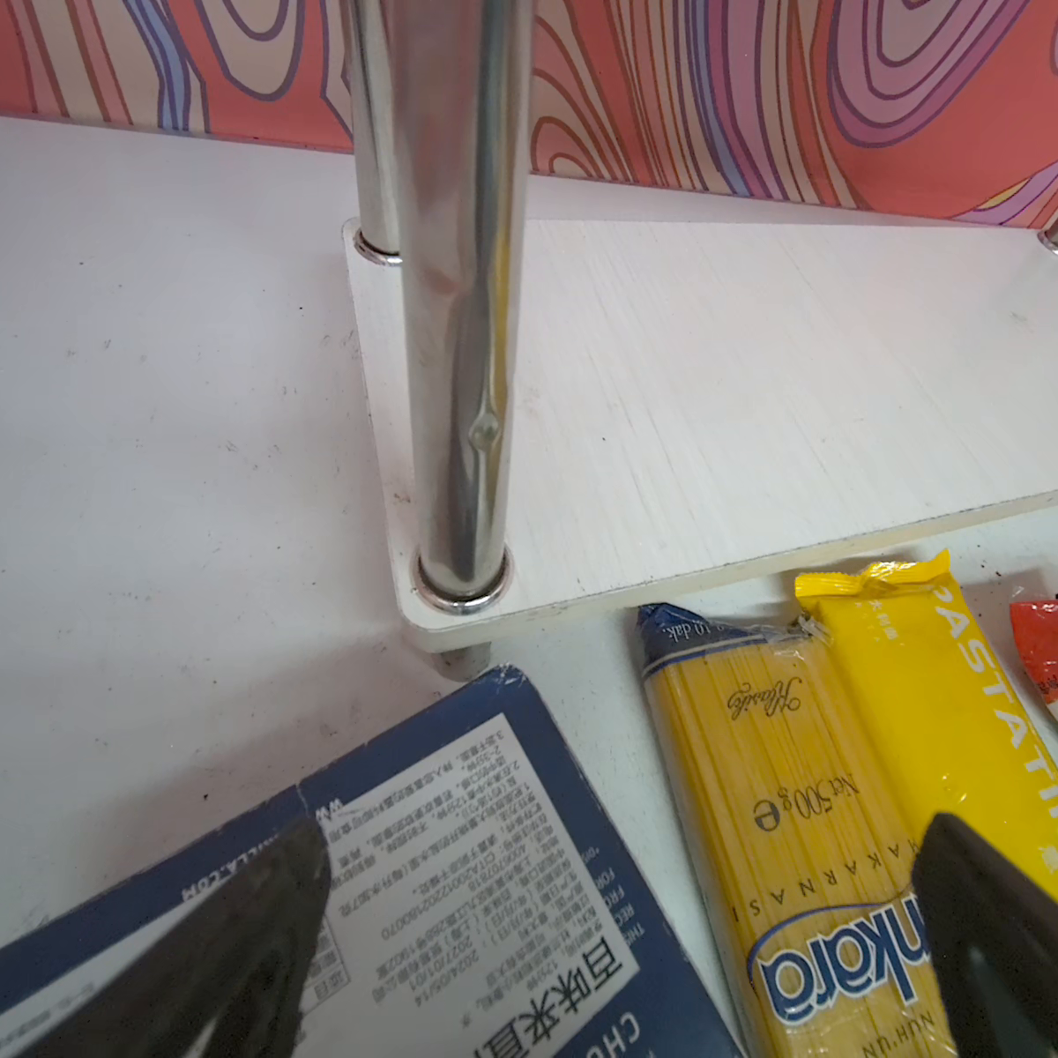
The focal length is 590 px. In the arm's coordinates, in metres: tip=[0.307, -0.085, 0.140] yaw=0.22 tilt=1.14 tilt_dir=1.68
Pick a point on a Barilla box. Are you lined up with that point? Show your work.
Barilla box: pixel (499, 945)
Going straight down, the gripper lands at: (557, 904)
Offset right in the picture ≈ -0.013 m
Offset up in the picture ≈ -0.007 m
Picture right, in the arm's axes = (cos(yaw), sin(yaw)) = (cos(0.22), sin(0.22)) = (0.976, 0.218)
Picture up, in the arm's axes = (-sin(yaw), cos(yaw)) = (-0.218, 0.976)
Move = offset right * picture right + offset up * picture up = -0.013 * (0.976, 0.218) + (-0.007) * (-0.218, 0.976) = (-0.011, -0.010) m
New position = tip + move = (0.307, -0.085) + (-0.011, -0.010) = (0.296, -0.095) m
Distance to move = sqrt((-0.011)^2 + (-0.010)^2) = 0.015 m
Lined up (within 0.02 m)? 0.015 < 0.02, so yes
